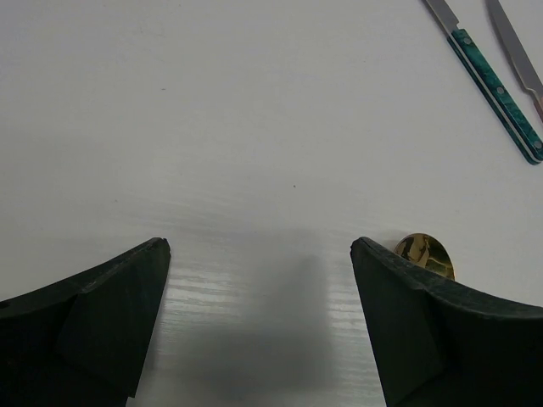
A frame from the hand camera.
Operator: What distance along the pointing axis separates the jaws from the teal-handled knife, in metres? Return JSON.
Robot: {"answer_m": 0.130}
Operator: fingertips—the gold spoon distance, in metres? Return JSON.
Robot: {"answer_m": 0.078}
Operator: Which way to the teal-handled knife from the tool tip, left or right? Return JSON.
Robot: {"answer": "right"}
